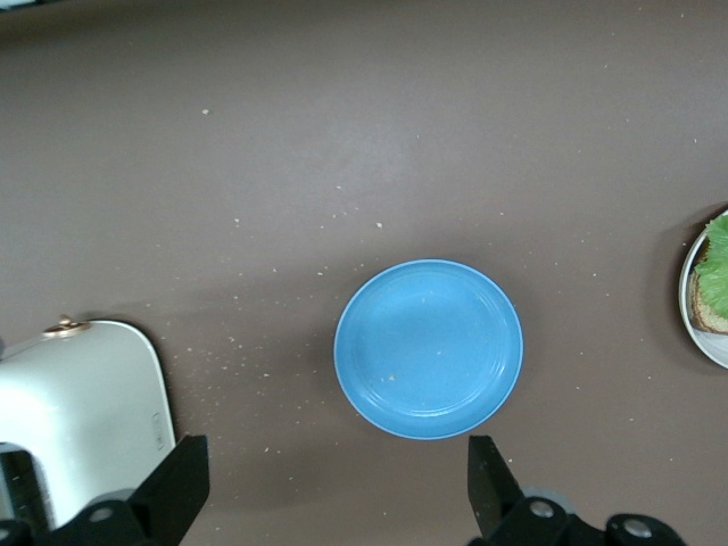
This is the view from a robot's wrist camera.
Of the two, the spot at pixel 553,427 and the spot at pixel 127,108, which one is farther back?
It would be the spot at pixel 553,427.
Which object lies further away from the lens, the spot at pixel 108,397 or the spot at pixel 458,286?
It would be the spot at pixel 458,286.
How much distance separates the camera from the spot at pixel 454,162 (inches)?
About 18.0 in.
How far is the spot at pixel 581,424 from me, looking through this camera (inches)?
The camera is 20.0 in from the spot at pixel 581,424.
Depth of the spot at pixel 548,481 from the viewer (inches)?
Roughly 20.4 in from the viewpoint.
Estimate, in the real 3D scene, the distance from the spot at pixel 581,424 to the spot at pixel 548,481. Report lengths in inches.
approx 3.1 in
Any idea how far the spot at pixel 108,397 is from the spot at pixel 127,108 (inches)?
It's about 11.1 in.
